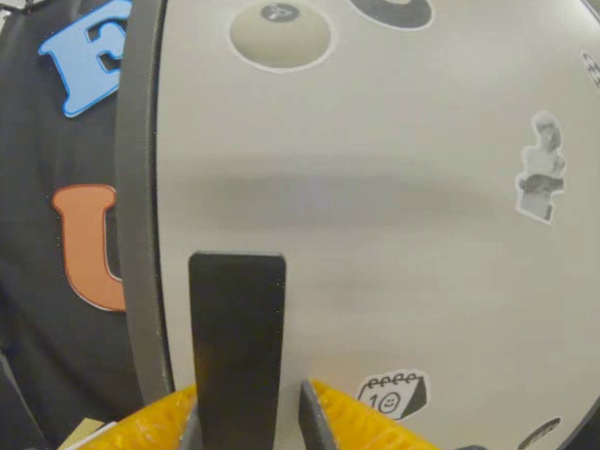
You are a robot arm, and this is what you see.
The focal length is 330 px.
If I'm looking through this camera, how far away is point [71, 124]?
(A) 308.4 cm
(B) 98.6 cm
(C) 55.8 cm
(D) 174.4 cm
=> C
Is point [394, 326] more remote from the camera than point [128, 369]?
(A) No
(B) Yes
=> A
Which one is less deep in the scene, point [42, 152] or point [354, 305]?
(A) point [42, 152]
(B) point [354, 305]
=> B
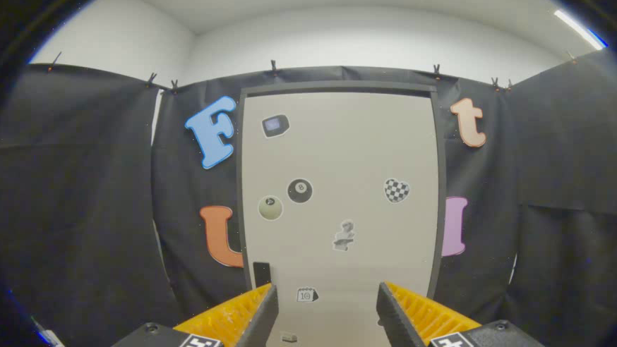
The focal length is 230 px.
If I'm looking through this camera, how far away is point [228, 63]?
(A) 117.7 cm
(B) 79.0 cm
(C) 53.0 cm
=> A
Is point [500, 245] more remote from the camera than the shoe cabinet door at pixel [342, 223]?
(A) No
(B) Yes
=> B
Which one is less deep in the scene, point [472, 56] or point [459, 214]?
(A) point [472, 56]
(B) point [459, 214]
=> B
